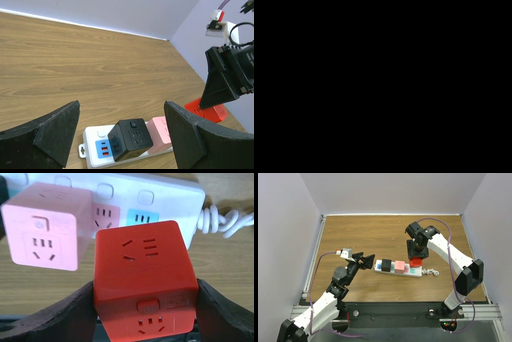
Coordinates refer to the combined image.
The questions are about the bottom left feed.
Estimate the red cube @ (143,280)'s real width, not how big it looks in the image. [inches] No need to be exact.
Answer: 2in
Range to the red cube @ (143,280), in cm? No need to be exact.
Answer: 13cm
